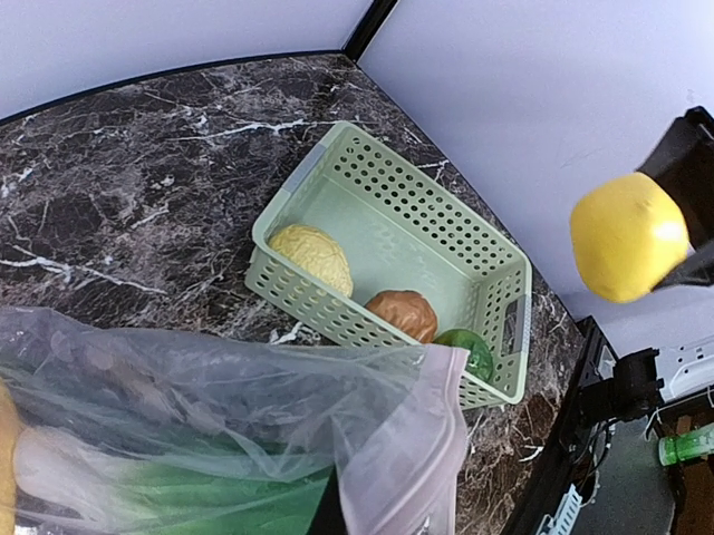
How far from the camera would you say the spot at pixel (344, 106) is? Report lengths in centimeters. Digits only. 56.8
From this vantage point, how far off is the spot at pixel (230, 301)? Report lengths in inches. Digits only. 13.2
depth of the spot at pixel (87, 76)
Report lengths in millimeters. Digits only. 360
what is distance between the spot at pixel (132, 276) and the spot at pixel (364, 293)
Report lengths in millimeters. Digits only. 235
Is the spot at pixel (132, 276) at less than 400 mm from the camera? yes
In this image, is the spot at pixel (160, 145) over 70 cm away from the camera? no
